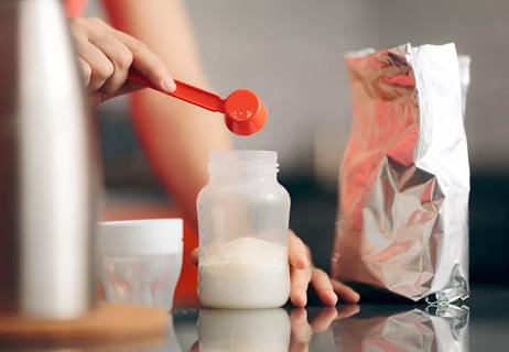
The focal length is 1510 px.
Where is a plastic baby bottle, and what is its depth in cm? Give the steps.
Pixel: (244, 232)
Edge pixels: (244, 151), (244, 308)
Size in pixels = 308 − 151 = 157 px
Actual size ≈ 11.0 cm
Distance from the camera = focal length × actual size ÷ size in pixels = 1510 × 11.0 ÷ 157 = 105.8 cm
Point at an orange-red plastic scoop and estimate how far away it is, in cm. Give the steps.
Pixel: (231, 107)
Edge pixels: (129, 74), (266, 120)
Size in pixels = √((266 − 129)² + (120 − 74)²) = 145 px
Actual size ≈ 10.0 cm
Distance from the camera = focal length × actual size ÷ size in pixels = 1510 × 10.0 ÷ 145 = 104.1 cm
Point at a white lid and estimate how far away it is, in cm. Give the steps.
Pixel: (140, 237)
Edge pixels: (97, 239), (182, 235)
Size in pixels = √((182 − 97)² + (239 − 235)²) = 85 px
Actual size ≈ 5.7 cm
Distance from the camera = focal length × actual size ÷ size in pixels = 1510 × 5.7 ÷ 85 = 101.3 cm
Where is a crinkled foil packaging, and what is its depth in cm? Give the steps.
Pixel: (407, 174)
Edge pixels: (402, 295), (409, 44)
Size in pixels = √((409 − 402)² + (295 − 44)²) = 251 px
Actual size ≈ 18.6 cm
Distance from the camera = focal length × actual size ÷ size in pixels = 1510 × 18.6 ÷ 251 = 111.9 cm
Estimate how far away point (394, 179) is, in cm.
111.7
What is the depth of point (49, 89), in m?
0.82
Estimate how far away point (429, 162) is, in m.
1.10
